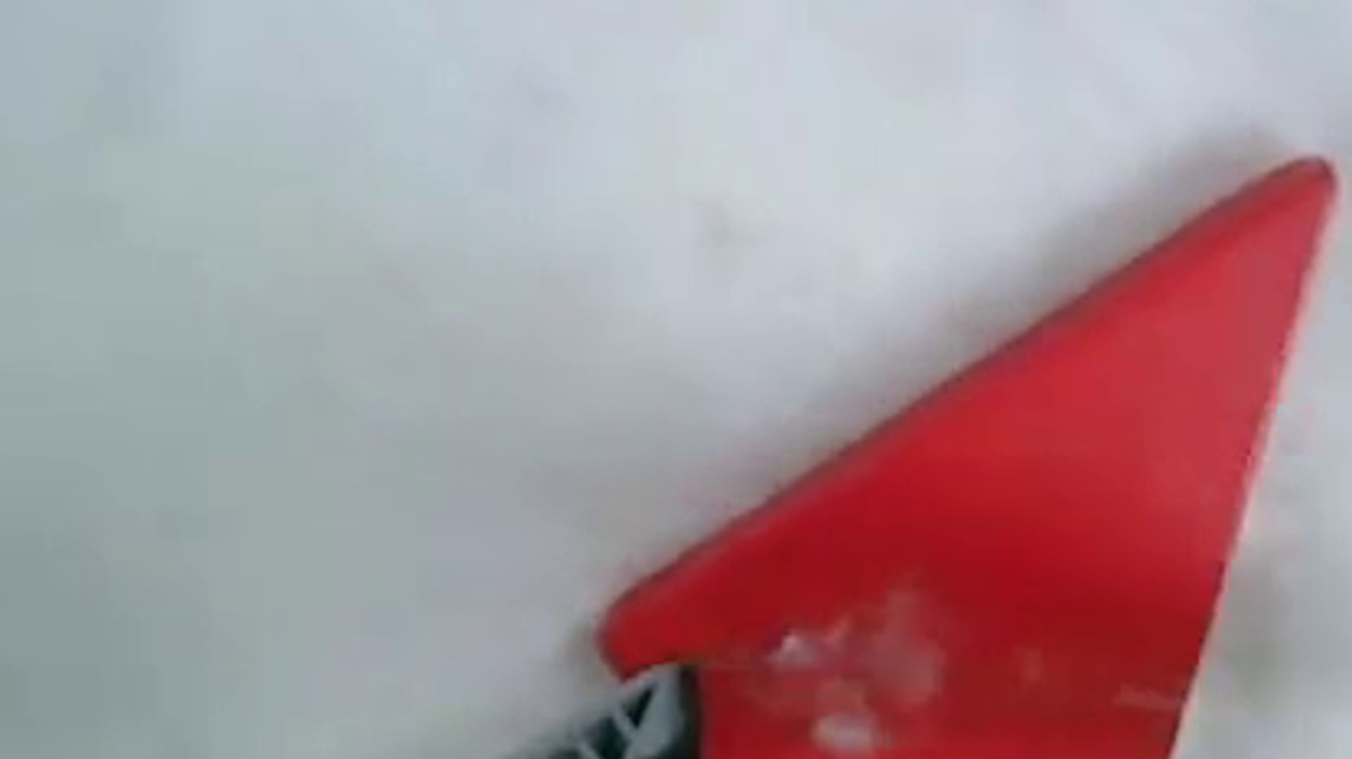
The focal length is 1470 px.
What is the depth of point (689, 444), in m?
0.123
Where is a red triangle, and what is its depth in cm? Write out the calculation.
Location: (946, 636)
Endpoints: (718, 538), (1190, 678)
Apparent size = √((1190 - 718)² + (678 - 538)²) = 492 px
True size ≈ 4.0 cm
Depth = focal length · true size / apparent size = 1470 · 4.0 / 492 = 12.0 cm
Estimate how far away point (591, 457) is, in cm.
12.4
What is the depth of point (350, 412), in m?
0.123
